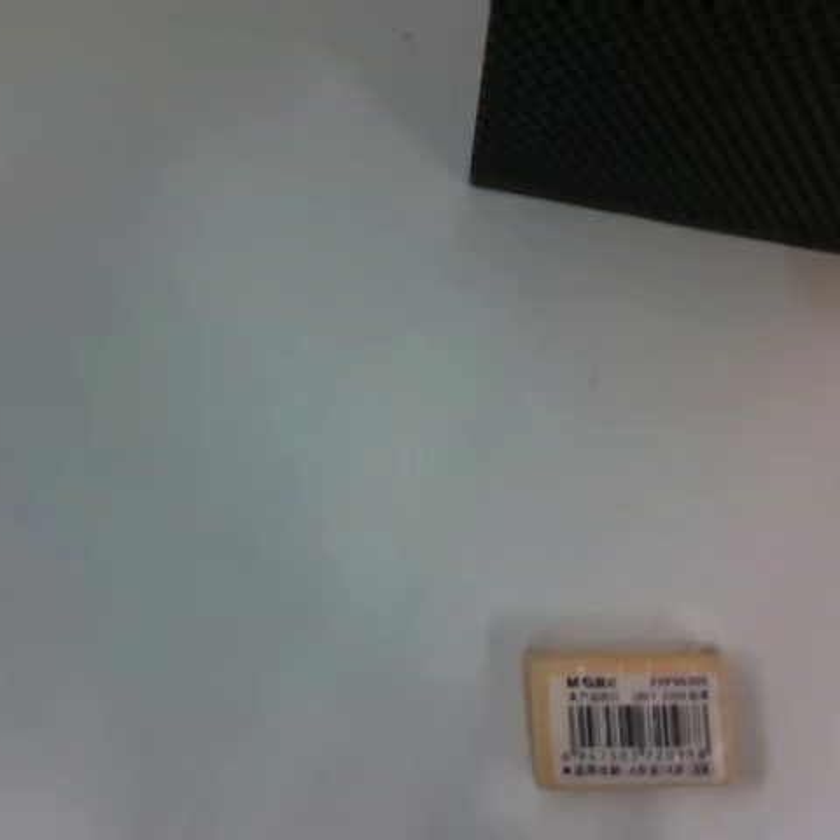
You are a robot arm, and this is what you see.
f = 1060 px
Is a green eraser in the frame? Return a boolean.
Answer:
false
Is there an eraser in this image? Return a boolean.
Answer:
true
